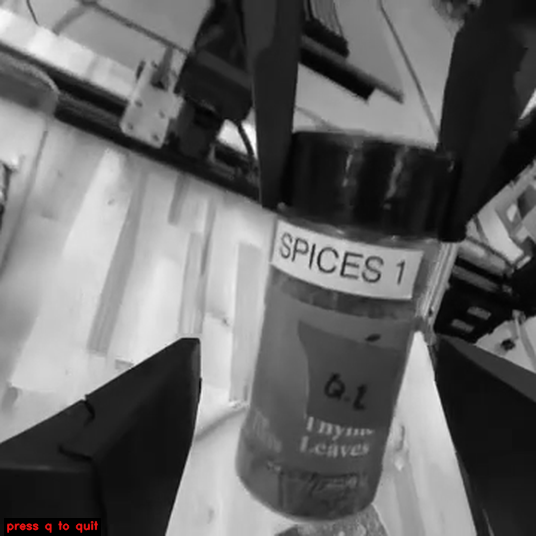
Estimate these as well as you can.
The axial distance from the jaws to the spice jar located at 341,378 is 0.2 in.
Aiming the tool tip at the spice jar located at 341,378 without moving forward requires 0.2 in right and 0.4 in down.
